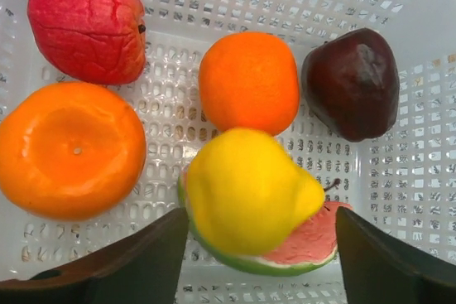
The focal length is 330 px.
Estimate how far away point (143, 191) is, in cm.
24.5
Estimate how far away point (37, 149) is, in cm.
17.4
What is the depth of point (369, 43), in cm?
23.0
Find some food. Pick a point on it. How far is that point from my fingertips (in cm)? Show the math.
Where the fingertips would meet: at (261, 216), depth ≈ 14.9 cm
Food: at (74, 143), depth ≈ 18.3 cm
Ahead = object depth - fingertip depth = 18.3 - 14.9 = 3.4 cm
Right of the fingertips ≈ -10.7 cm
Down from the fingertips ≈ -3.6 cm
Distance = √(ahead² + right² + down²) = √(3.4² + (-10.7)² + (-3.6)²) = 11.8 cm
